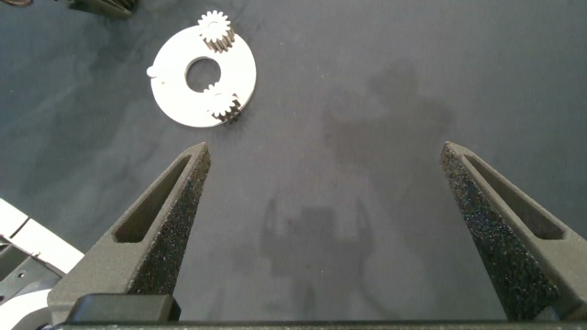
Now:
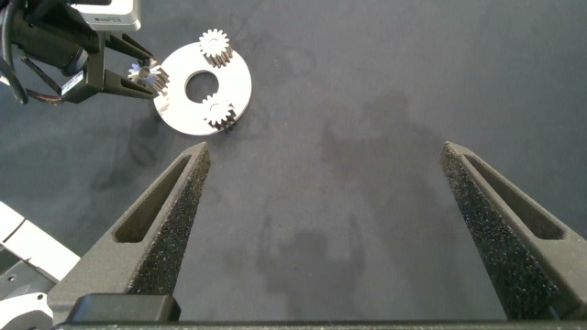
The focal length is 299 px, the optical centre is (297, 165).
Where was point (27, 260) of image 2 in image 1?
[36, 256]
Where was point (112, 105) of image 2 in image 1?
[109, 97]
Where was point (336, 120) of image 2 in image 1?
[347, 108]
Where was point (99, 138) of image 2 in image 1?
[98, 132]
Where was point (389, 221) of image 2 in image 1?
[405, 215]
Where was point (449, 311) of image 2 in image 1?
[468, 308]
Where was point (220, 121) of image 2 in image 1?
[224, 113]
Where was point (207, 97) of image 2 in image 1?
[209, 86]
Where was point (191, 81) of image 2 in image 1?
[191, 68]
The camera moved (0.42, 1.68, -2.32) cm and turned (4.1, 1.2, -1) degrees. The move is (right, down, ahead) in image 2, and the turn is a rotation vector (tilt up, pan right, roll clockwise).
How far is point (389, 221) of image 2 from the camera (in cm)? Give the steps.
Match in image 1: (405, 215)
Lens distortion: small
With the camera's turn undone = (405, 215) rotated by (-4.1, -1.2, 1) degrees = (398, 239)
Parallax in y = 239 - 221 = 18 px
Pixels from centre = 239 - 165 = 74 px
Depth = (focal length * move down - pixels from centre * move ahead) / parallax = (299 * 1.68 - 74 * (-2.32)) / 18 = (502.32 - (-171.68)) / 18 = 674 / 18 = 37.4 cm
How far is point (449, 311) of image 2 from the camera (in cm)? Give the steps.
Match in image 1: (468, 308)
Lens distortion: small
With the camera's turn undone = (468, 308) rotated by (-4.1, -1.2, 1) degrees = (463, 336)
Parallax in y = 336 - 311 = 25 px
Pixels from centre = 336 - 165 = 171 px
Depth = (focal length * move down - pixels from centre * move ahead) / parallax = (299 * 1.68 - 171 * (-2.32)) / 25 = (502.32 - (-396.72)) / 25 = 899.04 / 25 = 36.0 cm
